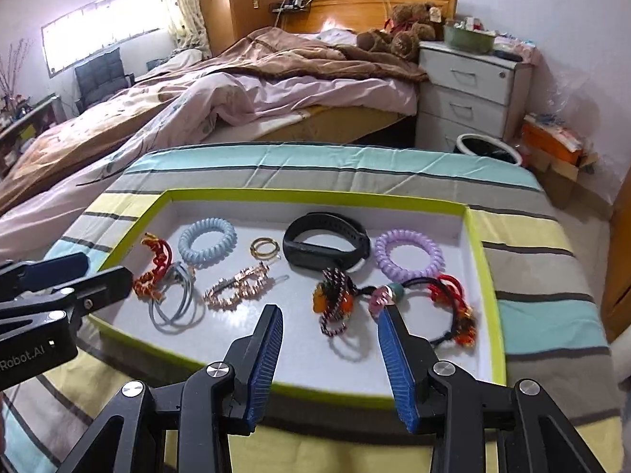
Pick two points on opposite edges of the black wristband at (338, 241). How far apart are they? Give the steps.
Actual span ≈ 6.4 cm
Endpoints: (282, 241), (369, 241)
Span in the image = 369 - 282 = 87 px
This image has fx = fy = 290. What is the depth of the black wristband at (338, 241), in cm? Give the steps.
Depth = focal length · actual span / span in the image = 290 · 6.4 / 87 = 21.3 cm
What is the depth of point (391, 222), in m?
0.236
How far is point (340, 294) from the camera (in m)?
0.173
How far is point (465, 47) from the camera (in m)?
0.828
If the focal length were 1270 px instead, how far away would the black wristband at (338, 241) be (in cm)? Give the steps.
Depth = focal length · actual span / span in the image = 1270 · 6.4 / 87 = 93.4 cm
